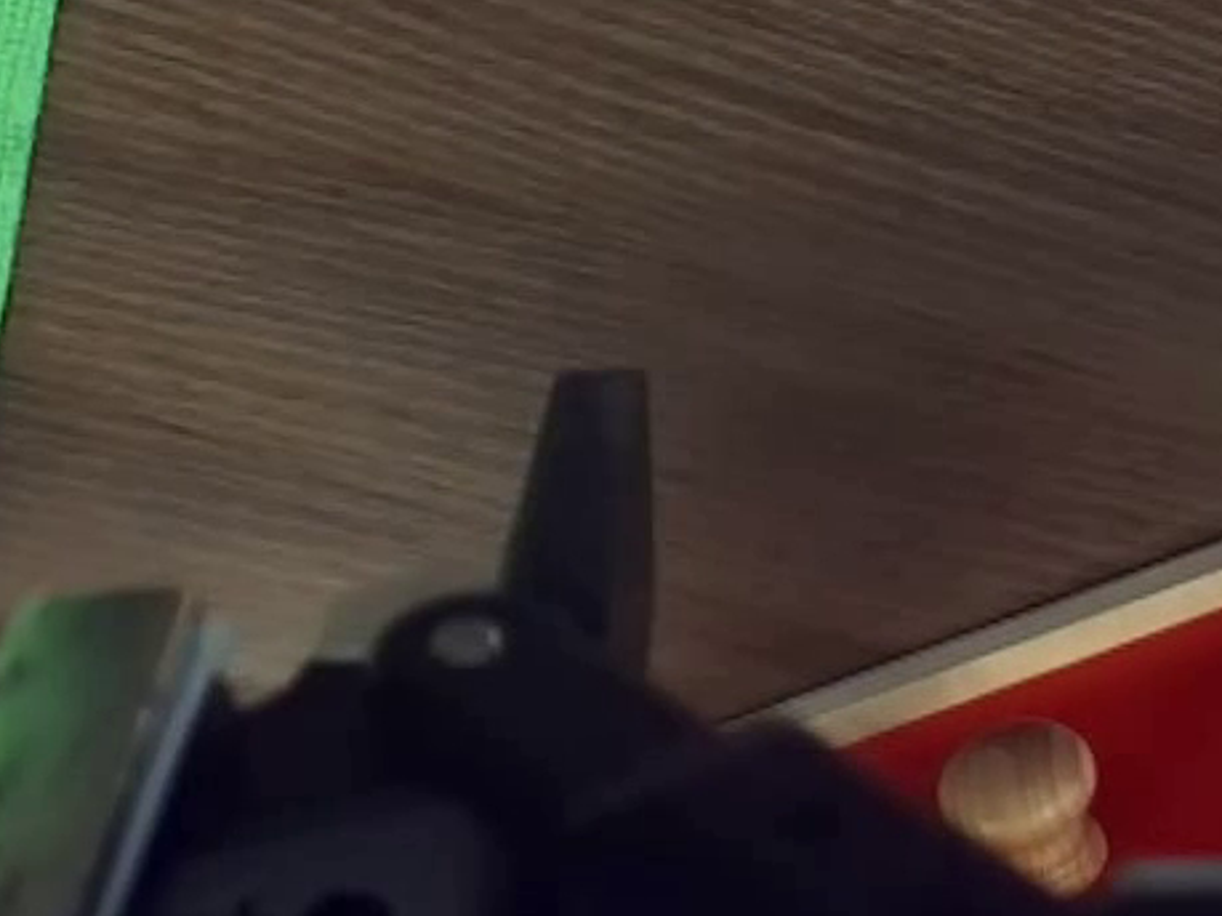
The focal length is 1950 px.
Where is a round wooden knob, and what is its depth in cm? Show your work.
Pixel: (1018, 784)
Edge pixels: (967, 747), (1103, 840)
Size in the image = √((1103 − 967)² + (840 − 747)²) = 165 px
Physical size ≈ 2.4 cm
Depth = focal length × physical size ÷ size in the image = 1950 × 2.4 ÷ 165 = 28.4 cm
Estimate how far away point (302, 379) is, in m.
0.322
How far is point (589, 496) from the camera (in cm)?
13.2
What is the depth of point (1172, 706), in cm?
31.8
